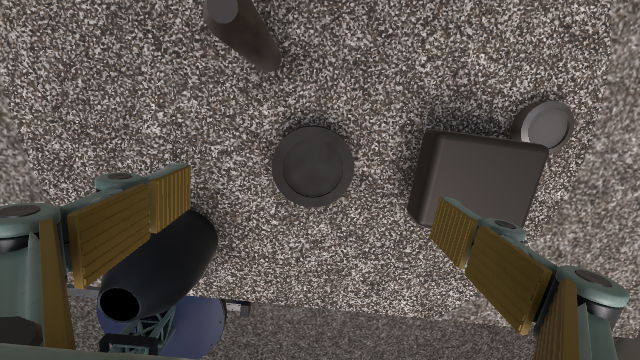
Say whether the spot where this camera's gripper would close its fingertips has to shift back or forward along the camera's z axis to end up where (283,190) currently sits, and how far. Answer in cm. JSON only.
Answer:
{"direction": "forward", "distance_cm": 17.2}

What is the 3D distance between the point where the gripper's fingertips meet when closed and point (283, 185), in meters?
0.18

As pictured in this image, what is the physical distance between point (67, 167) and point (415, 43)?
0.50 metres

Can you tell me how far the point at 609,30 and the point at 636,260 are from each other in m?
0.36

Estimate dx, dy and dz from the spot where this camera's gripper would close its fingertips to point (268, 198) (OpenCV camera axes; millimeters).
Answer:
(-72, 11, 204)

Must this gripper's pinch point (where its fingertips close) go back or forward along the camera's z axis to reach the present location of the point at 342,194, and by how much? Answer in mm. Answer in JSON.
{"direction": "forward", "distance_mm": 176}

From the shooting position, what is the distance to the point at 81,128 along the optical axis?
37.2 cm

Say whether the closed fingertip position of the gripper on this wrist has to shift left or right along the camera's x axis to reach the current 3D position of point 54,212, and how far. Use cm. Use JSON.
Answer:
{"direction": "left", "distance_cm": 9.3}

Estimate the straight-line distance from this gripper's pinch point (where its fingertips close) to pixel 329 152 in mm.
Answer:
172

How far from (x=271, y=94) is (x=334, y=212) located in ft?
0.62

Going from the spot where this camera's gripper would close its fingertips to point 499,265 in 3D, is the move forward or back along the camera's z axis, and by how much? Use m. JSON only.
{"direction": "back", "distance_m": 0.064}

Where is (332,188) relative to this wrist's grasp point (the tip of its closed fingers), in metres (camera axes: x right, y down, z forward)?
(0.020, -0.004, 0.176)

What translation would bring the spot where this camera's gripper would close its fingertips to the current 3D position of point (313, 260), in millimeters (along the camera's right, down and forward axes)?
(-7, 110, 232)

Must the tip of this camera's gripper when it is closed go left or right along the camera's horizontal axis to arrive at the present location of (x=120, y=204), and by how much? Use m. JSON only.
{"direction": "left", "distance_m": 0.086}

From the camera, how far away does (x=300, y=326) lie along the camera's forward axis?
1.42 meters

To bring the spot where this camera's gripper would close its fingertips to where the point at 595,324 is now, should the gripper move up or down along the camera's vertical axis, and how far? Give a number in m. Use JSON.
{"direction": "down", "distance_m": 0.034}

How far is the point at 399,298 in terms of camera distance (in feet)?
1.49

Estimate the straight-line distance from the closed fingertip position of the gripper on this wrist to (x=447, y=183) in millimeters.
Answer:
200

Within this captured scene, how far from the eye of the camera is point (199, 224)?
381 millimetres

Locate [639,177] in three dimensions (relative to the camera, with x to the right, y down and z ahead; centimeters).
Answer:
(47.6, -0.4, 41.0)
